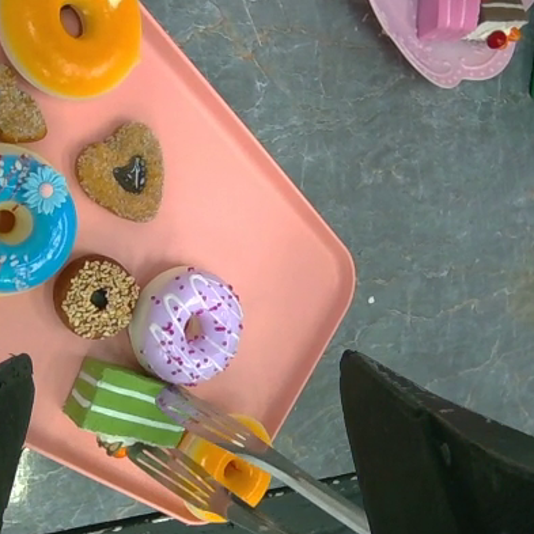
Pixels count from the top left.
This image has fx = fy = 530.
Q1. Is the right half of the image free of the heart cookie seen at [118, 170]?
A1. yes

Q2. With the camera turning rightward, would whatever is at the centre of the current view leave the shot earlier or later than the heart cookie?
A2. later

